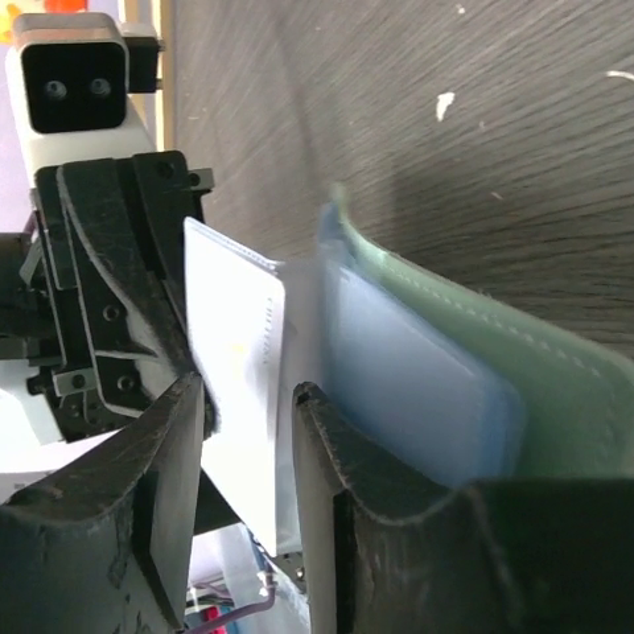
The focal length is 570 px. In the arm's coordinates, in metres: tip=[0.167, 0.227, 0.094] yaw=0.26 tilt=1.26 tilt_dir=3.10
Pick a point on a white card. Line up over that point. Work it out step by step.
White card: at (239, 317)
Going straight down, the gripper lands at: (515, 333)
Offset right in the image ≈ -0.012 m
Offset up in the image ≈ 0.016 m
Image right, in the arm's axes = (cos(yaw), sin(yaw)) = (cos(0.26), sin(0.26)) = (0.966, 0.257)
Image up, in the arm's axes = (-sin(yaw), cos(yaw)) = (-0.257, 0.966)
Move = offset right * image right + offset up * image up = -0.012 * (0.966, 0.257) + 0.016 * (-0.257, 0.966) = (-0.016, 0.012) m
Target = tip + move = (0.167, 0.227) + (-0.016, 0.012) = (0.151, 0.239) m
Length of the move = sqrt((-0.016)^2 + 0.012^2) = 0.02000 m
Lined up already (within 0.02 m)? 0.02000 >= 0.02, so no
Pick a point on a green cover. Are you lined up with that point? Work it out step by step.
Green cover: at (569, 383)
Going straight down, the gripper lands at: (515, 333)
Offset right in the image ≈ 0.061 m
Offset up in the image ≈ 0.042 m (measured parallel to the ground, though from here the point appears below the landing spot)
Image right, in the arm's axes = (cos(yaw), sin(yaw)) = (cos(0.26), sin(0.26)) = (0.966, 0.257)
Image up, in the arm's axes = (-sin(yaw), cos(yaw)) = (-0.257, 0.966)
Move = offset right * image right + offset up * image up = 0.061 * (0.966, 0.257) + 0.042 * (-0.257, 0.966) = (0.048, 0.056) m
Target = tip + move = (0.167, 0.227) + (0.048, 0.056) = (0.215, 0.283) m
Length of the move = sqrt(0.048^2 + 0.056^2) = 0.074 m
Lined up (within 0.02 m)? 0.074 >= 0.02, so no
